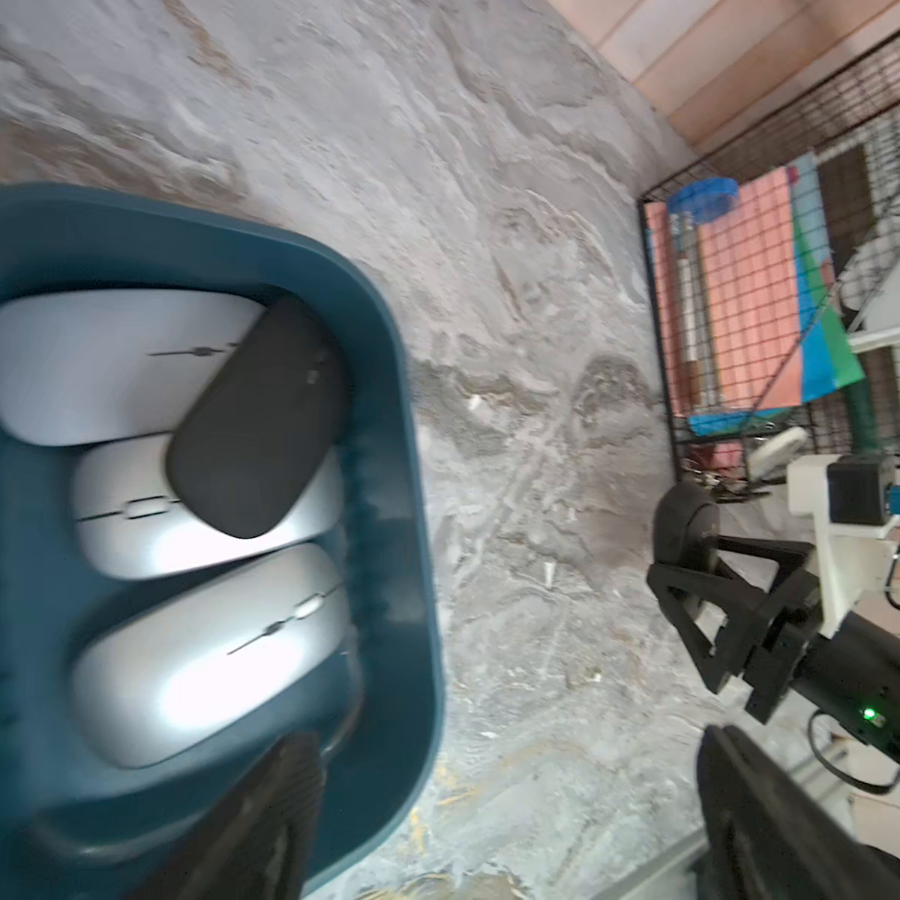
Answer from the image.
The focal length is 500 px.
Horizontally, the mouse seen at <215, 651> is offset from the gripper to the left.
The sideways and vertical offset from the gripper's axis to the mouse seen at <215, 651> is 4.9 in to the left and 3.0 in down.
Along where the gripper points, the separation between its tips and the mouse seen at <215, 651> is 3.7 in.
